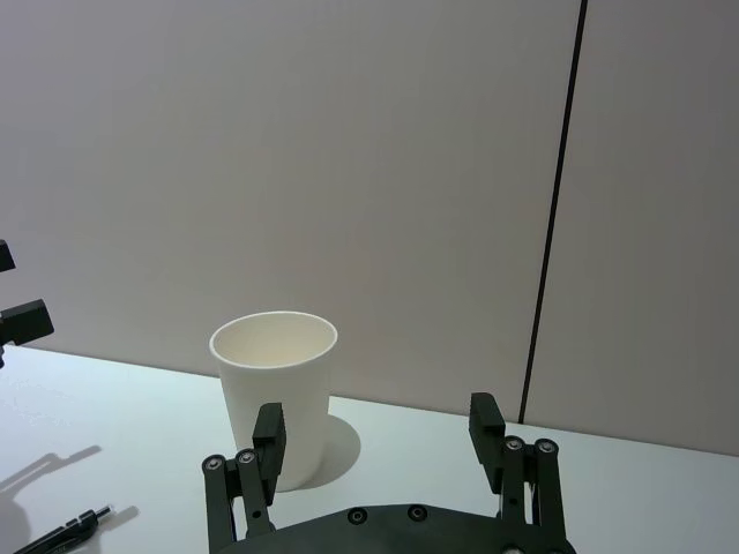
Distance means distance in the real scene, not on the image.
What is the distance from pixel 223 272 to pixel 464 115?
255 millimetres

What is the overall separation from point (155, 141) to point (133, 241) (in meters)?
0.10

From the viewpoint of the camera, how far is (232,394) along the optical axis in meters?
0.30

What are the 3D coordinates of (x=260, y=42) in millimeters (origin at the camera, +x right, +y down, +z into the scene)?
(-84, -184, 353)

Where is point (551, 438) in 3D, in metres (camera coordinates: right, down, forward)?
(0.156, 0.136, 0.384)

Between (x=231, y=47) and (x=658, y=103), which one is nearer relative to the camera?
(x=658, y=103)

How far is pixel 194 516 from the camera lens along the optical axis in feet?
1.04

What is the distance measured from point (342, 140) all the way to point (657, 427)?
0.35 m

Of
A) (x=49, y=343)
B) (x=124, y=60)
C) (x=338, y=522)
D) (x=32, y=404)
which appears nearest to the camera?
(x=338, y=522)

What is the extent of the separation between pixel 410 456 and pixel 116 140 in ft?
1.25

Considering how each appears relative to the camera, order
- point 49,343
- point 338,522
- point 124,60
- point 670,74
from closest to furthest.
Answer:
point 338,522 < point 670,74 < point 124,60 < point 49,343

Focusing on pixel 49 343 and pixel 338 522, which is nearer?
pixel 338 522

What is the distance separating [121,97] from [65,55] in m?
0.06

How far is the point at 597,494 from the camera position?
33.0 centimetres

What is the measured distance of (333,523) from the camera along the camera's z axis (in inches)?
3.94

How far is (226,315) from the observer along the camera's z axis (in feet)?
1.46

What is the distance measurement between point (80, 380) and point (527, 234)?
1.496 ft

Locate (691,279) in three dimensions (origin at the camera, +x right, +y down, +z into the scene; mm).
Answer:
(237, 2, 330)

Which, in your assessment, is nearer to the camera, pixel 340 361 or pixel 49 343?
pixel 340 361

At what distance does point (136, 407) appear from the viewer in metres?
0.42

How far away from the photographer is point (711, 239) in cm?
31.9

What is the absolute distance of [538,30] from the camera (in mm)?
306

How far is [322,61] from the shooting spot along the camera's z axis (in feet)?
1.14
